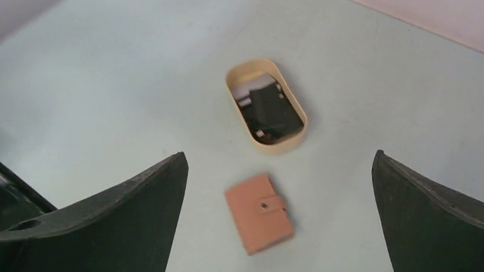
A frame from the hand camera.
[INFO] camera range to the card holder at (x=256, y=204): 50.0 cm.
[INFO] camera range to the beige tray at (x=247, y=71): 63.8 cm.
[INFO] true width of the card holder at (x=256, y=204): 8.1 cm.
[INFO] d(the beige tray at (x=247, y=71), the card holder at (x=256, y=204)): 26.5 cm.
